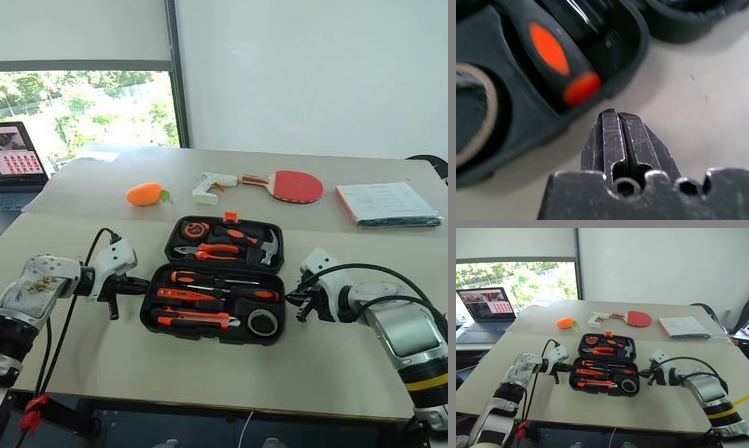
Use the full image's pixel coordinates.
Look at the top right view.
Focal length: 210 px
Distance of the point at x=741, y=120 from the lens? Roughly is fine.
The depth is 4 inches.
Depth to the point at x=680, y=102, please. Roughly is fine.
It's about 5 inches away.
Guess how far the screwdriver handle at x=558, y=60 is from the lens. Roughly is fine.
It's roughly 4 inches from the lens.
